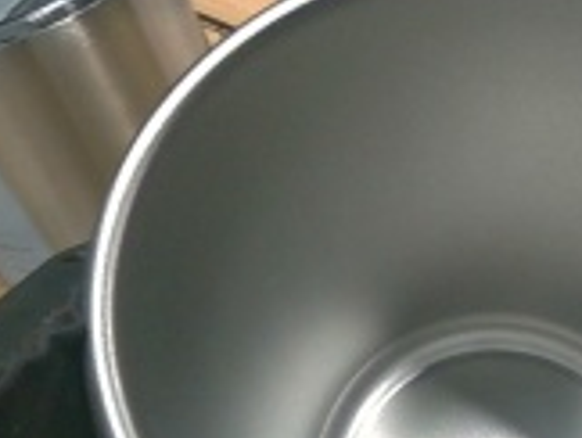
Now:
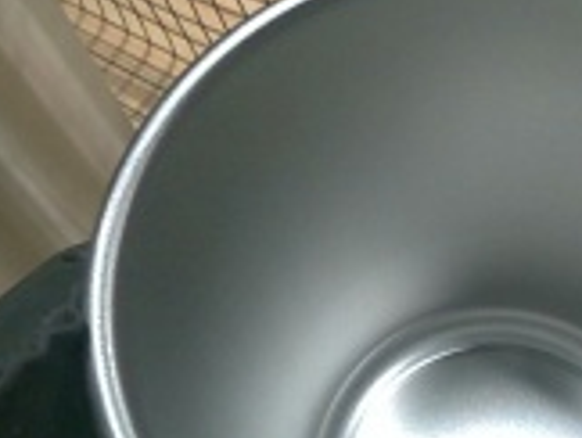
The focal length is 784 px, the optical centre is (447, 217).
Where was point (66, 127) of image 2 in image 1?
hidden
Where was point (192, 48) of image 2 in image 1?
hidden
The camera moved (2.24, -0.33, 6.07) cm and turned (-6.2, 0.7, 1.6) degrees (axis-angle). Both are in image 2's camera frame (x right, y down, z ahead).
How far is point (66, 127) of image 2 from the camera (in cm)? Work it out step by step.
In image 1: hidden, so can't triangulate
Estimated depth ≈ 19.4 cm
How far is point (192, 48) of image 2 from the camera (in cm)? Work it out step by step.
In image 1: hidden, so can't triangulate
Estimated depth ≈ 30.5 cm
